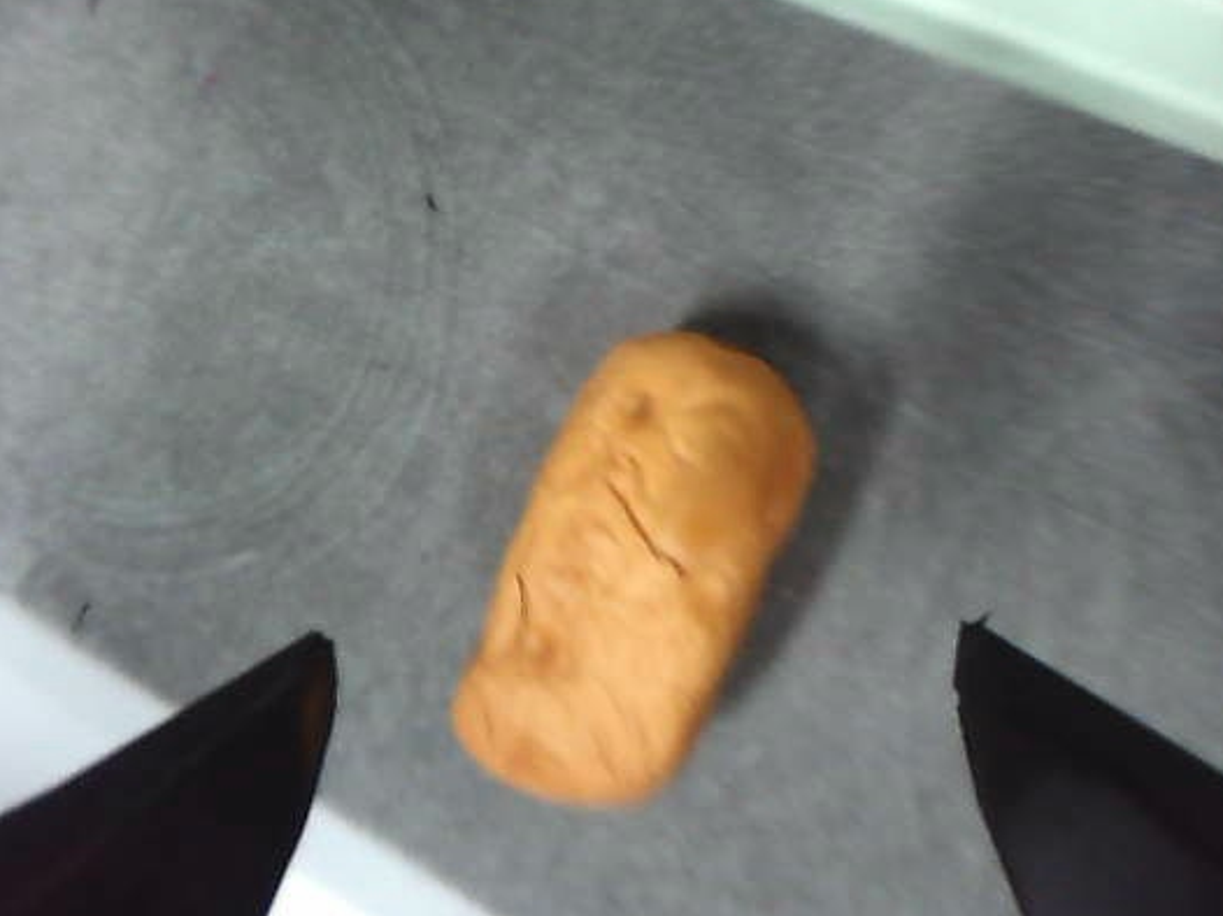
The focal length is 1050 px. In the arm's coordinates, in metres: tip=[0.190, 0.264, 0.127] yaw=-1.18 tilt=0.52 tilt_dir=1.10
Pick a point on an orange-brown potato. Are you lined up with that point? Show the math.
Orange-brown potato: at (675, 480)
Where the gripper would land: (777, 587)
Error right in the picture ≈ -0.017 m
Error up in the picture ≈ 0.019 m
Picture right, in the arm's axes = (cos(yaw), sin(yaw)) = (cos(-1.18), sin(-1.18)) = (0.381, -0.925)
Picture up, in the arm's axes = (-sin(yaw), cos(yaw)) = (0.925, 0.381)
Move = error right × picture right + error up × picture up = -0.017 × (0.381, -0.925) + 0.019 × (0.925, 0.381) = (0.011, 0.023) m
New position = tip + move = (0.190, 0.264) + (0.011, 0.023) = (0.201, 0.287) m
Distance to move = √(0.011² + 0.023²) = 0.025 m
Lined up (within 0.02 m)? 0.025 ≥ 0.02, so no
